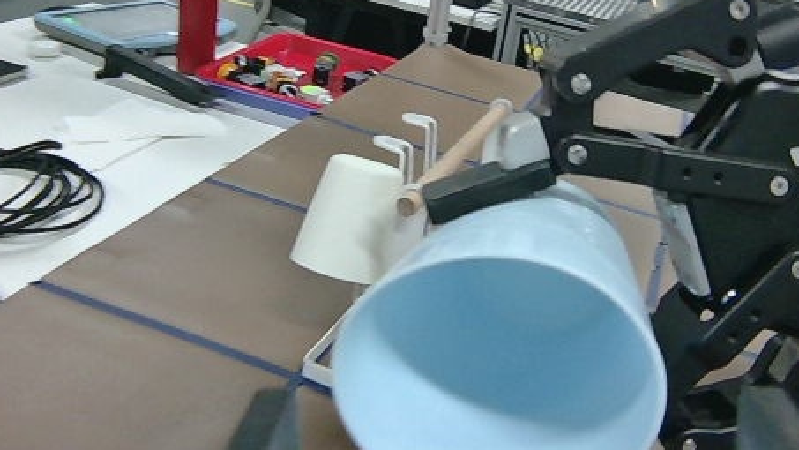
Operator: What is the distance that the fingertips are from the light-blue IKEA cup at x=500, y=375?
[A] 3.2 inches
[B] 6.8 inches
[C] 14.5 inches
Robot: [A]
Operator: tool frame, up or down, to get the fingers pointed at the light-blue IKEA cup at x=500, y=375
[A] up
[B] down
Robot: [B]
